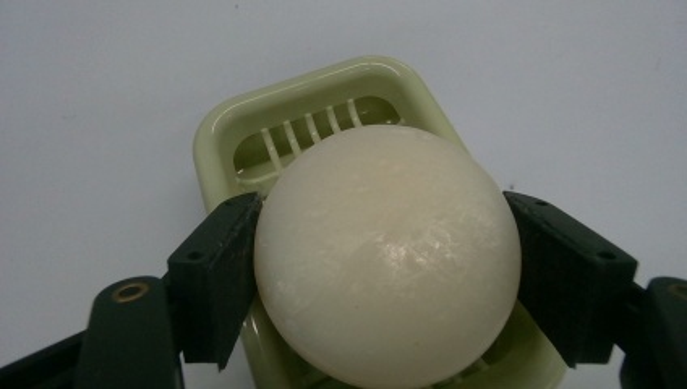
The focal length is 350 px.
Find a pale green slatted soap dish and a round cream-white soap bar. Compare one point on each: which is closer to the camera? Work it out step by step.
Pale green slatted soap dish: pixel (368, 91), depth ≈ 13.5 cm
Round cream-white soap bar: pixel (388, 242), depth ≈ 7.2 cm
Compare the depths: 7.2 < 13.5
Closer: round cream-white soap bar
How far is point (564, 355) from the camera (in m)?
0.073
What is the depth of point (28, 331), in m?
0.126
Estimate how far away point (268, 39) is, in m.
0.176
